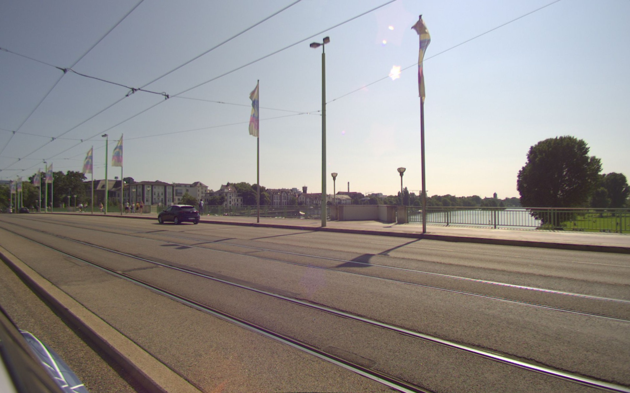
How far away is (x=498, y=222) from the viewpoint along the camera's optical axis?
17.1 m

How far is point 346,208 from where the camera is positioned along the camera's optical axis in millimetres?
23641

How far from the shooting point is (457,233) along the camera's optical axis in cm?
1442

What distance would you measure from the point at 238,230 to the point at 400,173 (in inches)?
419

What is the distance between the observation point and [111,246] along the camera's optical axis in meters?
10.5

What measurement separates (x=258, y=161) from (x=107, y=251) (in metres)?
14.4

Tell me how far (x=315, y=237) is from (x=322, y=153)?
6214 mm

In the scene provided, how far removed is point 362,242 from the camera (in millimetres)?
12454

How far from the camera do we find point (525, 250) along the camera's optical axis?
10706 mm

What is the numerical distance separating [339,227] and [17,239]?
569 inches

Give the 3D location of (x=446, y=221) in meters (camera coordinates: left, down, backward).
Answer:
(-7.91, 1.47, -18.93)

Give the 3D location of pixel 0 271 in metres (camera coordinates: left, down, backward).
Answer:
(6.72, 1.60, -7.10)

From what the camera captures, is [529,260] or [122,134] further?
[122,134]

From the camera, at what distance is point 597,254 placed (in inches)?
385

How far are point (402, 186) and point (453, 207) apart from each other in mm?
3349

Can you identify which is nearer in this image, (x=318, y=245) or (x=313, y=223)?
(x=318, y=245)

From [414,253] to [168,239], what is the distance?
8936 millimetres

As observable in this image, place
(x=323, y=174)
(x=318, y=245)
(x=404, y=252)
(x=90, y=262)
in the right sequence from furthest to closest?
(x=323, y=174) > (x=318, y=245) > (x=404, y=252) > (x=90, y=262)

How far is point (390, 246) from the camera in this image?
37.2 ft

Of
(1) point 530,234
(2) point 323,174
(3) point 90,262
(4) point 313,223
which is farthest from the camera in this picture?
(4) point 313,223

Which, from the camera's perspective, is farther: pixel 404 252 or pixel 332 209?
pixel 332 209

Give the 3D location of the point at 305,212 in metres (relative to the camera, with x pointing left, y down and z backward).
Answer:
(0.35, 1.32, -26.28)

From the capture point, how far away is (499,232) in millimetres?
14568
